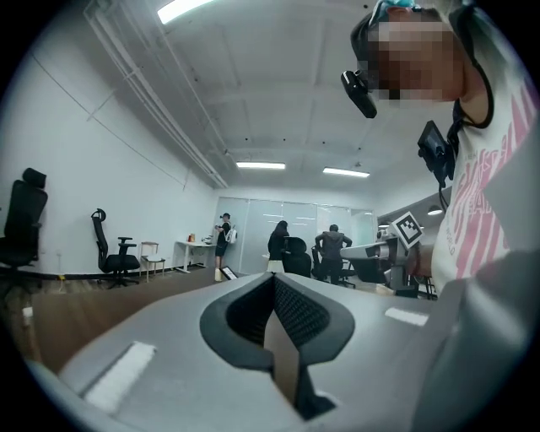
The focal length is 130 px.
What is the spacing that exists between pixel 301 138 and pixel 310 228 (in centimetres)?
257.0

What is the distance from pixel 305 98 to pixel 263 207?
306.4 centimetres

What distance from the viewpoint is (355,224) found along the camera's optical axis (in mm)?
3650

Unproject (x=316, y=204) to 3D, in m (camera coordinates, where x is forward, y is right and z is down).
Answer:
(3.890, 1.415, -0.177)

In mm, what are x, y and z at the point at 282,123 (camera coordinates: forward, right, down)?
(2726, 243, -2106)

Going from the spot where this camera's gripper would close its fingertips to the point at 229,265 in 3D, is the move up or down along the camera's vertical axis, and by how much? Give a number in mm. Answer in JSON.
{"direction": "down", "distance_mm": 1642}

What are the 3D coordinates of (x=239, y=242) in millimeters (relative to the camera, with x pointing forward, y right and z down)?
(3741, -1010, 994)

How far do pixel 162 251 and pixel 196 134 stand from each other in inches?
119.19

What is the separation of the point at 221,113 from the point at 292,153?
2.212 metres

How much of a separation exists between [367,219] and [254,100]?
4.681 m

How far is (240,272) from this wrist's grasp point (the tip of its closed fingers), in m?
3.973

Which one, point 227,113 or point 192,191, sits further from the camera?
point 192,191

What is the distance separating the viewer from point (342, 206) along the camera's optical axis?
3810 mm

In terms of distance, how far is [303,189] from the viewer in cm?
406.4

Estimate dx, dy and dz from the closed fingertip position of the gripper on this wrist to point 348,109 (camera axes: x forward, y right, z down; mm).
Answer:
(1920, 1607, -2209)

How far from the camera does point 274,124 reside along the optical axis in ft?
9.077

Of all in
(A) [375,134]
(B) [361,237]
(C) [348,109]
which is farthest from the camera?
(B) [361,237]

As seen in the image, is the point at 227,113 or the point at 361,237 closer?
the point at 227,113

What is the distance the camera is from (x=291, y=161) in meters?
3.884

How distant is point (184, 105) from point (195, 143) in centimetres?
102.6

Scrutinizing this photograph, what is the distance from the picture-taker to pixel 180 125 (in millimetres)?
2214

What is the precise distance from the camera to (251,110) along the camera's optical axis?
2.450 m

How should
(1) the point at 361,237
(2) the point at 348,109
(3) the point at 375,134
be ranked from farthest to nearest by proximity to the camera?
(1) the point at 361,237, (3) the point at 375,134, (2) the point at 348,109

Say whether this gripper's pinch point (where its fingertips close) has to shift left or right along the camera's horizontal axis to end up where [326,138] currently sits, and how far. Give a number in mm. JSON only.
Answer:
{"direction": "right", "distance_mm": 1414}

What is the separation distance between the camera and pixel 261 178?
426.7 cm

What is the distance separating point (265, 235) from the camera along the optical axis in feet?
12.287

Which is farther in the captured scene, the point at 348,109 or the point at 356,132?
the point at 356,132
